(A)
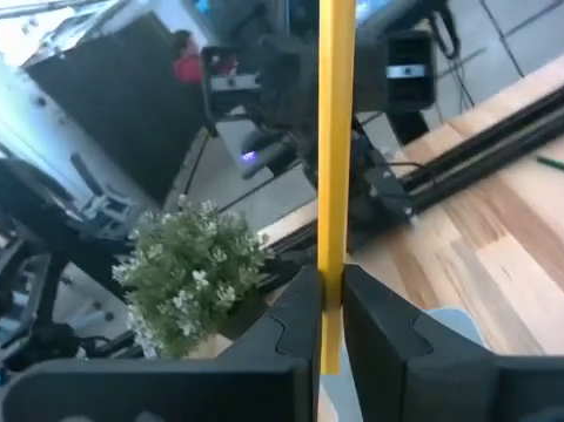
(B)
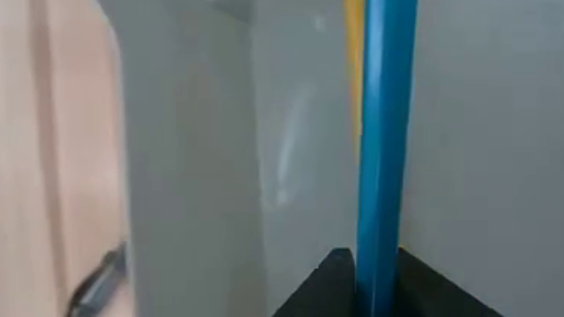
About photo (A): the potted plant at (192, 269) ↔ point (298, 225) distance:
27 centimetres
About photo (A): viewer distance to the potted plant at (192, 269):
42 centimetres
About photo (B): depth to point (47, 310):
25 centimetres
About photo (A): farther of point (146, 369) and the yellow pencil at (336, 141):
the yellow pencil at (336, 141)
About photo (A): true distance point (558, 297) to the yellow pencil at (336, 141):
35 centimetres
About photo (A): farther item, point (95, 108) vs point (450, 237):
point (95, 108)
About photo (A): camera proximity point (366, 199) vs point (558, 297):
point (558, 297)
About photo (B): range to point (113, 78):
22 centimetres
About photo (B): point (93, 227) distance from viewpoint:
23 centimetres
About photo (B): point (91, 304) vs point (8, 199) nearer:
point (91, 304)
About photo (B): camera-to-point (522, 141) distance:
12 centimetres
